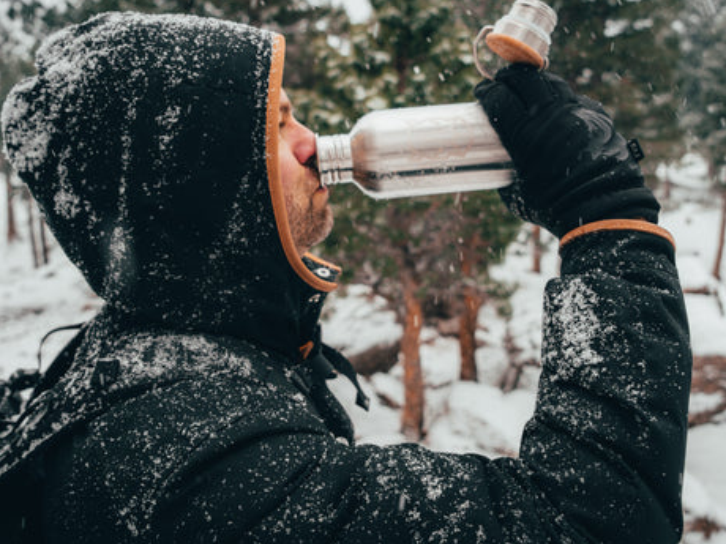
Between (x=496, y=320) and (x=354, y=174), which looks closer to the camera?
(x=354, y=174)

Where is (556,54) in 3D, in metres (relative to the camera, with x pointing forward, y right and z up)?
(10.16, 4.15, 4.67)

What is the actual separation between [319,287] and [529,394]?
8.83 meters

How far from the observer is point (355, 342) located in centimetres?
1123

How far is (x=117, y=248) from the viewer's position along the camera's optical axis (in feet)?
4.08

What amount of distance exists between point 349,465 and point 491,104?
1086mm

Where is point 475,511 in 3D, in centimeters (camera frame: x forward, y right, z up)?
(93, 21, -45)

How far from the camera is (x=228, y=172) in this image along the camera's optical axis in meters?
1.24

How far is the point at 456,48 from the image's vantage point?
233 inches

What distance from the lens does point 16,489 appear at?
103 cm

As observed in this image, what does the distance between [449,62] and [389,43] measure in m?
0.97

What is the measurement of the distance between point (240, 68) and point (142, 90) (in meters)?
0.25

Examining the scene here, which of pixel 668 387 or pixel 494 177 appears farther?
pixel 494 177

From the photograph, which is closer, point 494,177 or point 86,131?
point 86,131

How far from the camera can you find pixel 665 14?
40.6ft

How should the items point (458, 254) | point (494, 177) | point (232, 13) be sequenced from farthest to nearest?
point (232, 13)
point (458, 254)
point (494, 177)

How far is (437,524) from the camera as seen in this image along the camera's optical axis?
915 mm

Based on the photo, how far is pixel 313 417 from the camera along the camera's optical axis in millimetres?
1165

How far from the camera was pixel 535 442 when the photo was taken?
1.03 metres

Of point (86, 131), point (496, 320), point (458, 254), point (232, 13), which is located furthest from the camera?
point (496, 320)

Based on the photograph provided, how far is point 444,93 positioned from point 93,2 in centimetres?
779

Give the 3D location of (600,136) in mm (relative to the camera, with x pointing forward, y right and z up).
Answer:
(1344, 672, 384)

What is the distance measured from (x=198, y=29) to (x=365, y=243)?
5.76 meters
